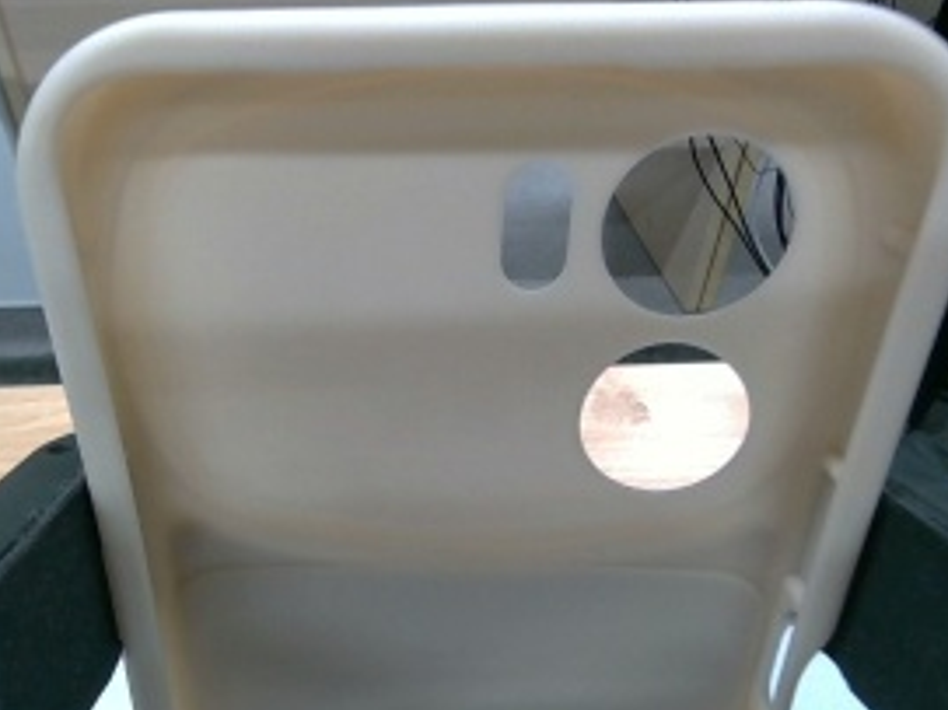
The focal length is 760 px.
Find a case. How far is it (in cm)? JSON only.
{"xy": [453, 631], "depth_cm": 8.6}
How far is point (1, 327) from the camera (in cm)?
142.9
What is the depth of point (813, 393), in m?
0.07
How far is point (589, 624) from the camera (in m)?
0.09
